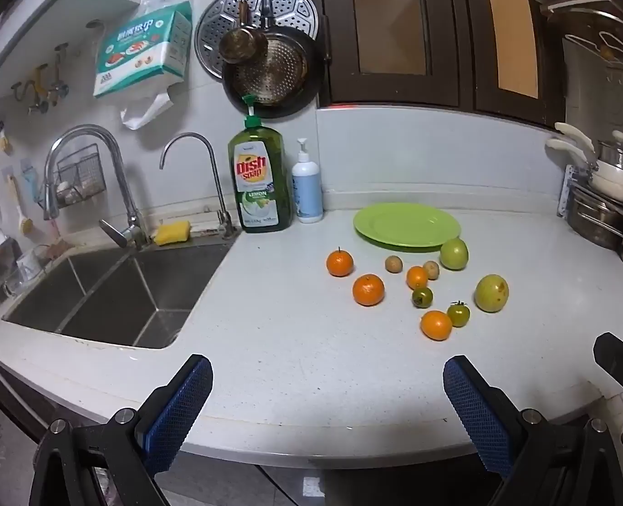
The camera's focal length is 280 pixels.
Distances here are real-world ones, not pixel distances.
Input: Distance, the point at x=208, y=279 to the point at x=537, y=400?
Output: 27.3 inches.
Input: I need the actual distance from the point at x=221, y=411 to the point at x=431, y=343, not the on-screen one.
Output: 9.4 inches.
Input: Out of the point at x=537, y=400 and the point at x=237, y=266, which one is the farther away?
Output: The point at x=237, y=266.
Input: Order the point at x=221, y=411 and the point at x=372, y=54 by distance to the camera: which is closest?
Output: The point at x=221, y=411.
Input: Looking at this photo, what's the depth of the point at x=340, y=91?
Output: 24.1 inches.
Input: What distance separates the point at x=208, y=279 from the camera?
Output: 26.3 inches.
